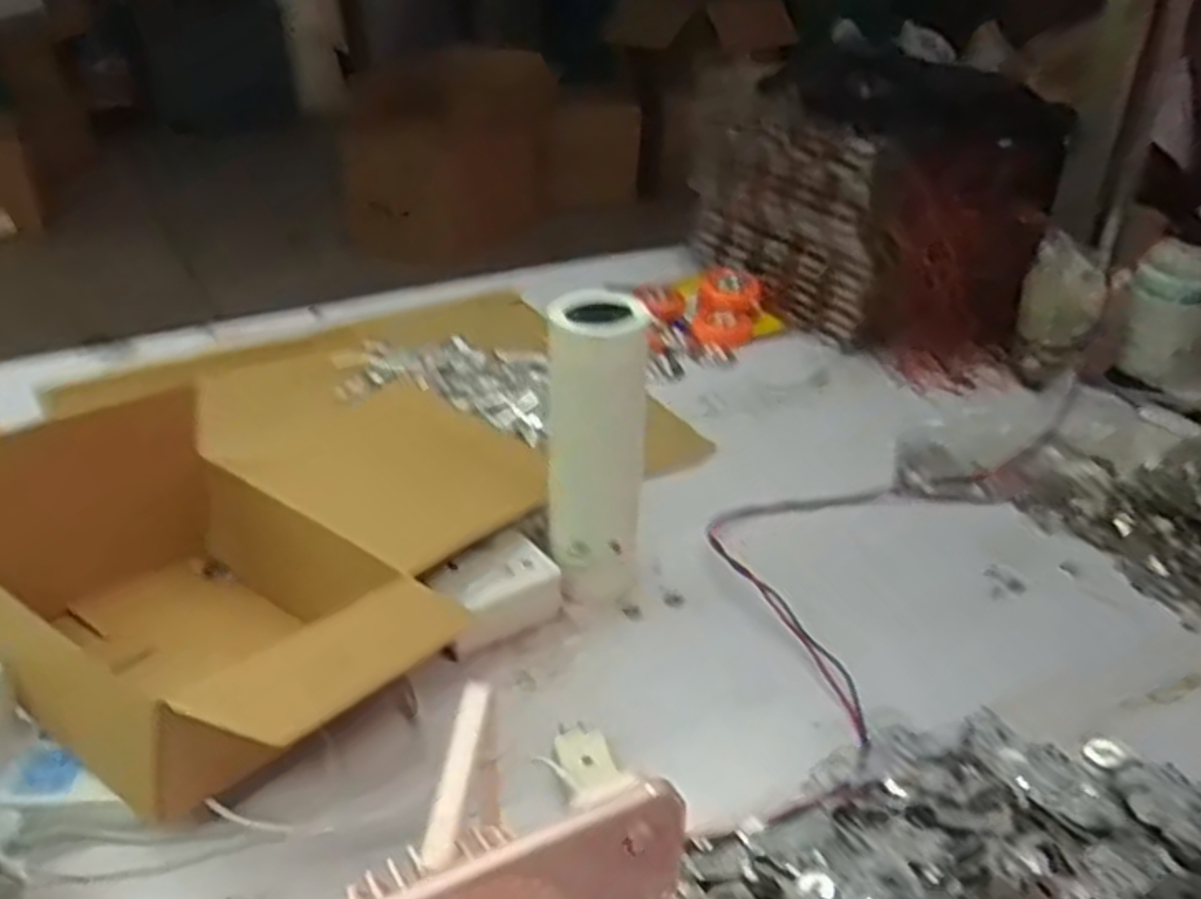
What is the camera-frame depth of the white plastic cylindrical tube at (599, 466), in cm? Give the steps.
Edges: (599, 289), (599, 604)
True span across the line of sight ≈ 21.2 cm
Span in pixels = 604 − 289 = 315 px
Focal length ≈ 1010 px
Depth = focal length × true span / span in pixels = 1010 × 21.2 / 315 = 68.0 cm
